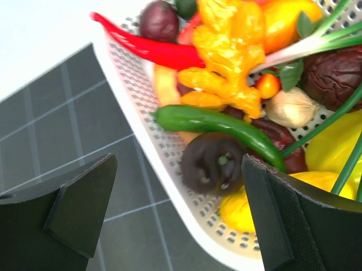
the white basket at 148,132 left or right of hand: Left
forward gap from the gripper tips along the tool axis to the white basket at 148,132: 0.066 m
